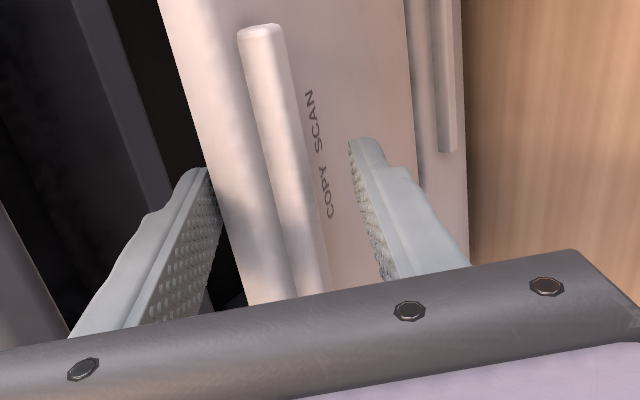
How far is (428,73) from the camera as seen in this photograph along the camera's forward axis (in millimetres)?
334

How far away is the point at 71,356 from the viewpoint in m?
0.073

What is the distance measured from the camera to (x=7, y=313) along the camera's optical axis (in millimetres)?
126

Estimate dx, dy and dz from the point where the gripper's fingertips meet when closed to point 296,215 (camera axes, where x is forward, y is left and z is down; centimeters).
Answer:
(-1.6, -0.6, 1.4)

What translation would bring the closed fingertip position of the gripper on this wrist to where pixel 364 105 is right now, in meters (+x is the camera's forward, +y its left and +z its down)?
(0.060, -0.038, -0.043)

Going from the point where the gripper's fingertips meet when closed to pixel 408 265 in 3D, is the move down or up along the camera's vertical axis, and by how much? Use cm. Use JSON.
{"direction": "down", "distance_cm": 2.2}

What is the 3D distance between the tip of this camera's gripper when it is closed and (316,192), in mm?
21

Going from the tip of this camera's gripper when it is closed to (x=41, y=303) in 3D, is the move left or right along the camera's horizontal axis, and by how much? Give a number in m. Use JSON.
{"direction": "left", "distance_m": 0.067}

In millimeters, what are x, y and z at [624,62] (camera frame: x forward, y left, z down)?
(303, -203, -92)

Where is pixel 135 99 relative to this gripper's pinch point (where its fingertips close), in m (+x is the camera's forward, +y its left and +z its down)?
(0.028, 0.072, -0.039)

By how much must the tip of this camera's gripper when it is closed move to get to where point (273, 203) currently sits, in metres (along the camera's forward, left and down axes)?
(-0.015, 0.003, 0.009)

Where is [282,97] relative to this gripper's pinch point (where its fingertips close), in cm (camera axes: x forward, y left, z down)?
(-3.5, -0.2, -2.6)

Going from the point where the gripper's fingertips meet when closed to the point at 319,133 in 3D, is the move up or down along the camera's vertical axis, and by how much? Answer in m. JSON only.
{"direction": "up", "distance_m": 0.021}

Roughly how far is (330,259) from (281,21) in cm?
10.8

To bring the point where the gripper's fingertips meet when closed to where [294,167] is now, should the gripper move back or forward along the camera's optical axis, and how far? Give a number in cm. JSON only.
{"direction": "back", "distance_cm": 2.4}

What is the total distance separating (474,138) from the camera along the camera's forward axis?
0.407 meters

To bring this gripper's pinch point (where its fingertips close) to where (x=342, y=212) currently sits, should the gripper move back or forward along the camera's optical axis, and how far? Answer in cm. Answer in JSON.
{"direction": "forward", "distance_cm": 4.1}

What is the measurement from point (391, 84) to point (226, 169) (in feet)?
0.521

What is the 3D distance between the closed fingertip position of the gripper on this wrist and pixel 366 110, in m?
0.085

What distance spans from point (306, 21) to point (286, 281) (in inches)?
4.15
